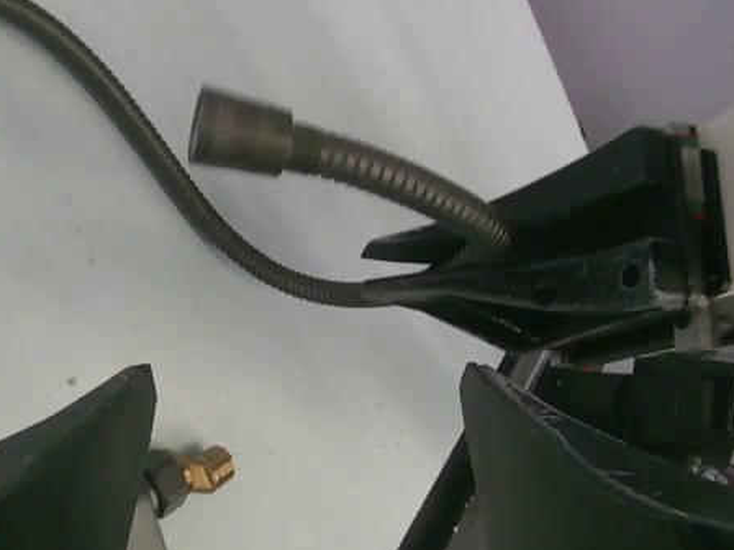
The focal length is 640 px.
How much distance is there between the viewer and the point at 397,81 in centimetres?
46.3

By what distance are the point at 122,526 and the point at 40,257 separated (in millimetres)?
194

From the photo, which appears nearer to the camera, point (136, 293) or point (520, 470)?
point (520, 470)

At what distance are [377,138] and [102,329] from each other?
0.233m

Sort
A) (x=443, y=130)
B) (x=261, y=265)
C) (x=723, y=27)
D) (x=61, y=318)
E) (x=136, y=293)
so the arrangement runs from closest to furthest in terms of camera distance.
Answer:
(x=61, y=318), (x=136, y=293), (x=261, y=265), (x=443, y=130), (x=723, y=27)

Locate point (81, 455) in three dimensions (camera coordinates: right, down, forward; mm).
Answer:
(-46, 29, 98)

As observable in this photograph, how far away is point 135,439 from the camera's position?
0.130 m

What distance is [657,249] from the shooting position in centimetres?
20.8

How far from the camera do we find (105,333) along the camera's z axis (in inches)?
11.66

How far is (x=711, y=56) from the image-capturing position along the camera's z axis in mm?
639

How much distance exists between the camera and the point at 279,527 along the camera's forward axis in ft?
1.192

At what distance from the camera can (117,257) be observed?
0.993ft

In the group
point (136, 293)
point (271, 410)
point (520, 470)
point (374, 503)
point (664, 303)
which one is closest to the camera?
point (520, 470)

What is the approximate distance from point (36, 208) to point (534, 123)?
18.07 inches

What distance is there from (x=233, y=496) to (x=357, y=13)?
1.053 ft

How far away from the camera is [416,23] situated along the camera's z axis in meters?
0.485

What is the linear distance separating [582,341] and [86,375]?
221 mm

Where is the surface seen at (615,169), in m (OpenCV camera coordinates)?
(0.085, -0.036, 0.227)

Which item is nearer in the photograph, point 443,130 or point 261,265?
point 261,265

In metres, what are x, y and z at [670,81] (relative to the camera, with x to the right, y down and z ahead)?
(0.304, -0.195, 0.671)

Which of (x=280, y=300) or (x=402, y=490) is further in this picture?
(x=402, y=490)

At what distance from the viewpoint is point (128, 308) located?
0.305 meters

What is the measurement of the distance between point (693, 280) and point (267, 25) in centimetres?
28.0
